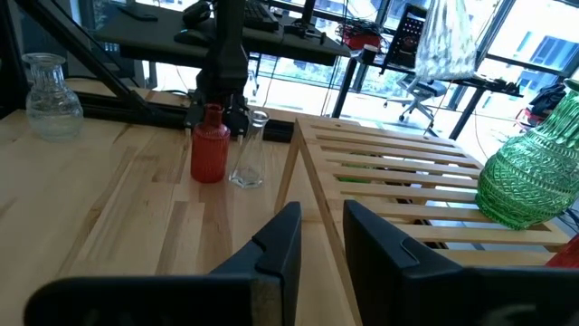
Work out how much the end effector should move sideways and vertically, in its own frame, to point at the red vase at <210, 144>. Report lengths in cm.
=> Left: 14.6 centimetres, then down: 7.9 centimetres
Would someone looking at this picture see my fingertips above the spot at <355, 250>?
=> Yes
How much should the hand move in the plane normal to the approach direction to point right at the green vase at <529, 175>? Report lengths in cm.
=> Right: 19.2 centimetres, then down: 4.2 centimetres
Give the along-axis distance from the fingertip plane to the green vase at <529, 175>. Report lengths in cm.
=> 13.6 centimetres
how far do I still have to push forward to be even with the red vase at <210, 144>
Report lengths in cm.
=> 35.0 centimetres
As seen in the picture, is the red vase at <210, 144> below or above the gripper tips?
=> Above
